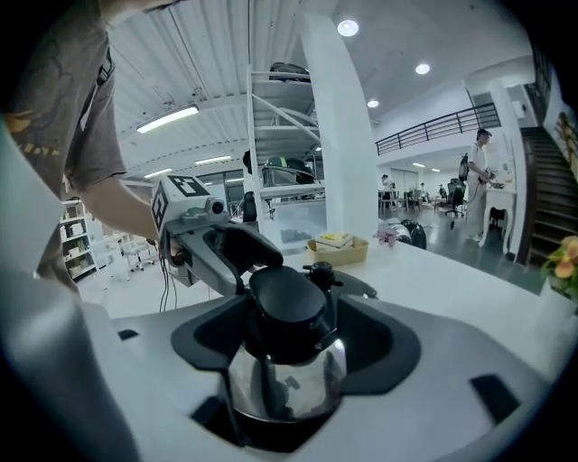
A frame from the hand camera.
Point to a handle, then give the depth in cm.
286,299, 8.8 centimeters
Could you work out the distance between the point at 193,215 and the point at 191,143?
462.5 centimeters
